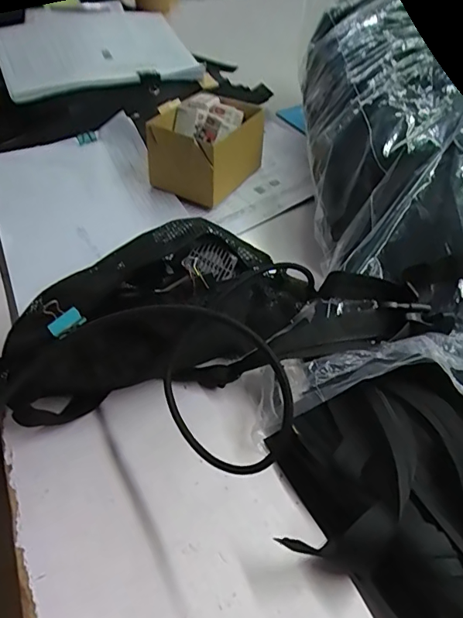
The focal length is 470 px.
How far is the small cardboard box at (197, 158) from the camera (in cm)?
62.0
